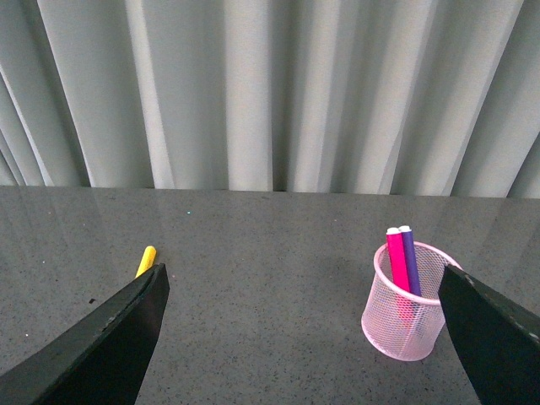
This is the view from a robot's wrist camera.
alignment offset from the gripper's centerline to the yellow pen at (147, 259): Left by 0.176 m, down by 0.222 m.
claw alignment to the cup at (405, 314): Right by 0.122 m, down by 0.180 m.
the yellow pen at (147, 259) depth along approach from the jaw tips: 0.285 m.
